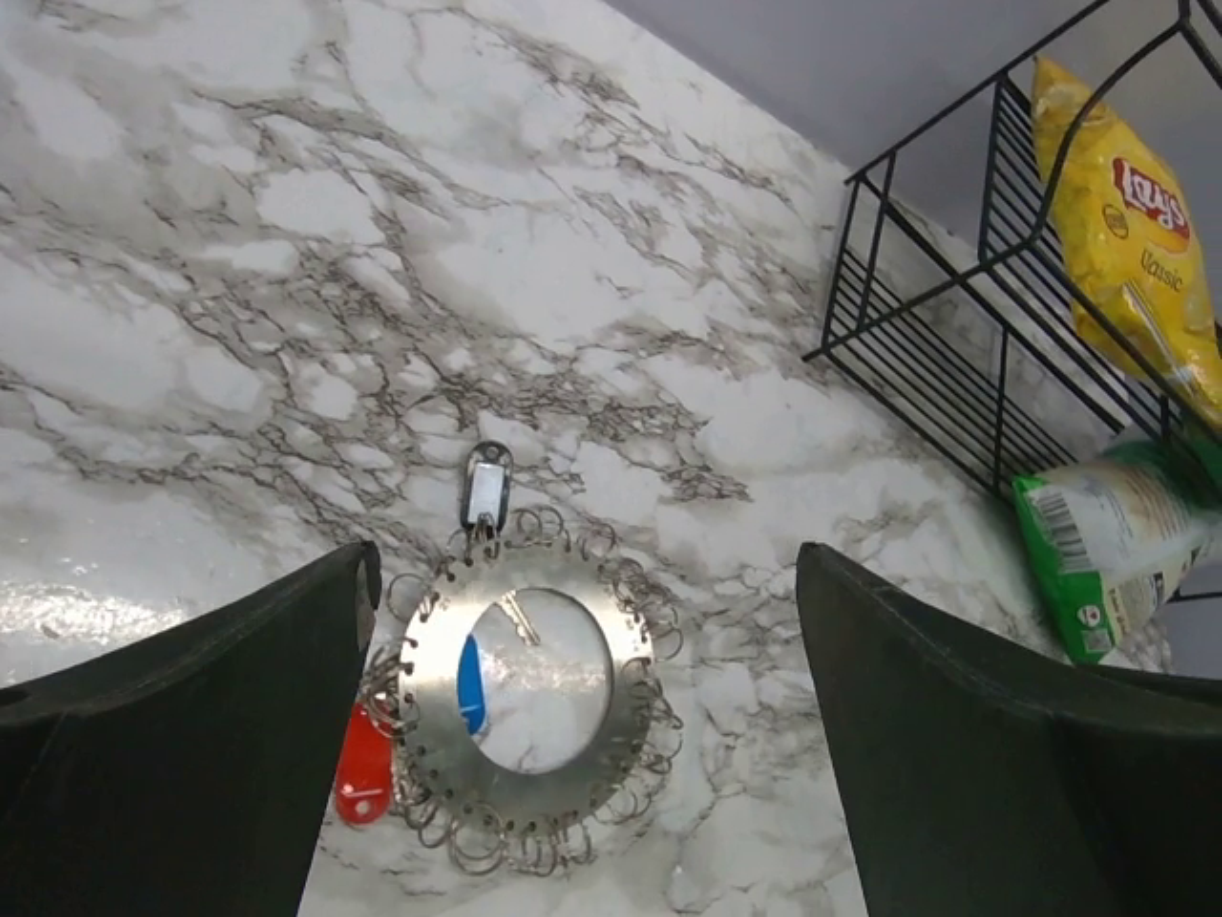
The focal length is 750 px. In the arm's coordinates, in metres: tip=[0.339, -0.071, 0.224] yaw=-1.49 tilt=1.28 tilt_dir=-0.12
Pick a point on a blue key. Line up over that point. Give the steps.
Blue key: pixel (470, 686)
Where the gripper would land: (328, 653)
Error right in the image: about 0.064 m
Error up in the image: about -0.011 m
Image right, in the arm's axes = (cos(yaw), sin(yaw)) = (cos(-1.49), sin(-1.49)) = (0.081, -0.997)
Image up, in the arm's axes = (-sin(yaw), cos(yaw)) = (0.997, 0.081)
Move = error right * image right + error up * image up = 0.064 * (0.081, -0.997) + (-0.011) * (0.997, 0.081) = (-0.006, -0.065) m
New position = tip + move = (0.339, -0.071) + (-0.006, -0.065) = (0.333, -0.136) m
Length of the move = sqrt((-0.006)^2 + (-0.065)^2) = 0.065 m
Lined up before the move (within 0.02 m)? 0.065 >= 0.02, so no
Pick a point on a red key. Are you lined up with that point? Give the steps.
Red key: pixel (363, 768)
Where the gripper would land: (328, 653)
Error right in the image: about 0.019 m
Error up in the image: about -0.046 m
Image right, in the arm's axes = (cos(yaw), sin(yaw)) = (cos(-1.49), sin(-1.49)) = (0.081, -0.997)
Image up, in the arm's axes = (-sin(yaw), cos(yaw)) = (0.997, 0.081)
Move = error right * image right + error up * image up = 0.019 * (0.081, -0.997) + (-0.046) * (0.997, 0.081) = (-0.044, -0.023) m
New position = tip + move = (0.339, -0.071) + (-0.044, -0.023) = (0.295, -0.094) m
Length of the move = sqrt((-0.044)^2 + (-0.023)^2) = 0.050 m
Lined up (within 0.02 m)? 0.050 >= 0.02, so no
